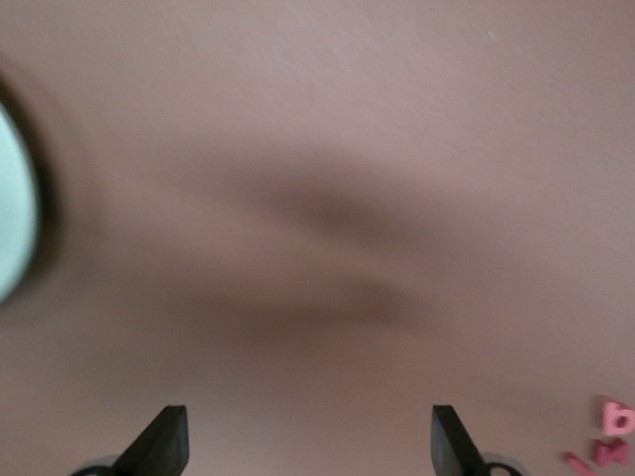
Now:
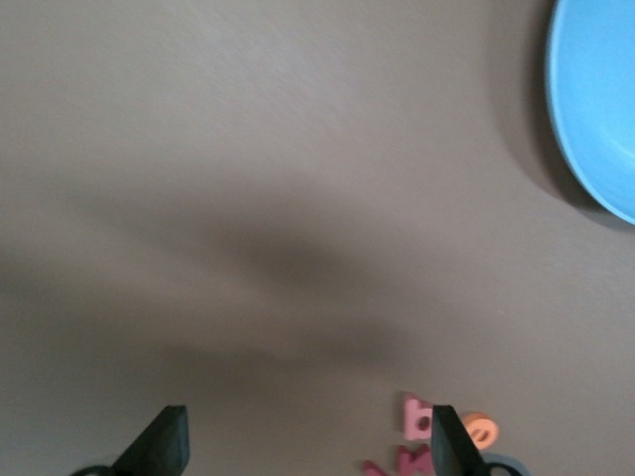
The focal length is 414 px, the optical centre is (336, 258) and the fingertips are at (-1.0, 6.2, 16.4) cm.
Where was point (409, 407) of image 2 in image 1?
[607, 408]
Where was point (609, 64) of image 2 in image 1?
out of view
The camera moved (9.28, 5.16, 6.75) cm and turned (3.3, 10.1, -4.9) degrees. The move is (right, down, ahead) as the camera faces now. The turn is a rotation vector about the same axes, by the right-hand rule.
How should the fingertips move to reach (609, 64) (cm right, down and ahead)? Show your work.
Same point in image 1: out of view, so can't triangulate
Estimated depth ≈ 22.7 cm
Right of the camera ≈ 15.2 cm
Down from the camera ≈ -10.7 cm
From the fingertips = (right, down, depth) - fingertips = (15.2, -10.7, 22.7) - (-1.0, 6.2, 16.4) = (16.2, -16.9, 6.3) cm
Is that point where the fingertips would close? no
